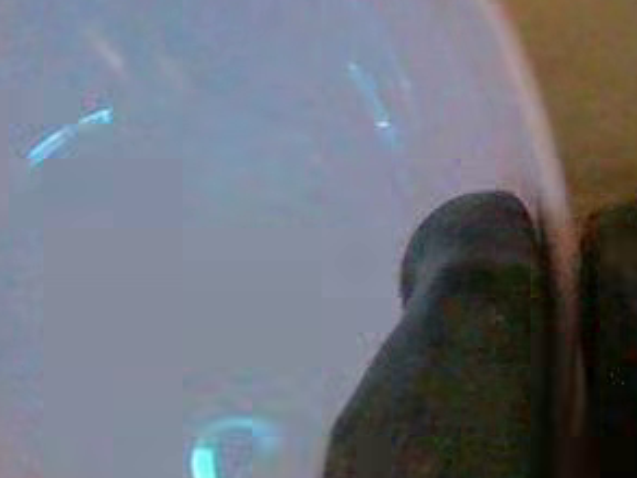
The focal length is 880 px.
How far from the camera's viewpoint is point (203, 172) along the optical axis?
0.446 feet

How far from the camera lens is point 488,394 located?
64 millimetres

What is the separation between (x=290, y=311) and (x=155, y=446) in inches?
1.16

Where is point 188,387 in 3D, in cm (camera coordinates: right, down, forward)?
(-1.9, 2.2, 13.7)

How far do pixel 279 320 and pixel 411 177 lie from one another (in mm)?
31

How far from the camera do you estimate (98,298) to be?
5.63 inches

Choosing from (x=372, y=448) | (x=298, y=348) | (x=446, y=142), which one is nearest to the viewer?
(x=372, y=448)

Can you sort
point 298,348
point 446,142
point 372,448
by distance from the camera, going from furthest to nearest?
point 298,348
point 446,142
point 372,448

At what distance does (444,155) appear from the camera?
0.108 meters

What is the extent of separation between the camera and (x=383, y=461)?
0.203ft

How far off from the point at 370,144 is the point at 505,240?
0.143 ft

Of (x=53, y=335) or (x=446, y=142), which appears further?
(x=53, y=335)

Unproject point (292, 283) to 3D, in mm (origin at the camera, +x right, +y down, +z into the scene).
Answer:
(-3, 6, 130)

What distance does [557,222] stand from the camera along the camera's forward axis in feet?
0.291

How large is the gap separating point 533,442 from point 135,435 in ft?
0.293

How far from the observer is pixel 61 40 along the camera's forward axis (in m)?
0.139

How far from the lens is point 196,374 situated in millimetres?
136

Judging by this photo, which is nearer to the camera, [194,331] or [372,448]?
[372,448]

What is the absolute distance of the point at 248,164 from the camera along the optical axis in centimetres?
13.2

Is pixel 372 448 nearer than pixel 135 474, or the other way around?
pixel 372 448

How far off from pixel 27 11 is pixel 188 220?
40mm

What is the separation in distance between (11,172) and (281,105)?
0.047 meters

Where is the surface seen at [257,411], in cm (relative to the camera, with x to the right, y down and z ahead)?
(-0.8, 2.5, 13.2)
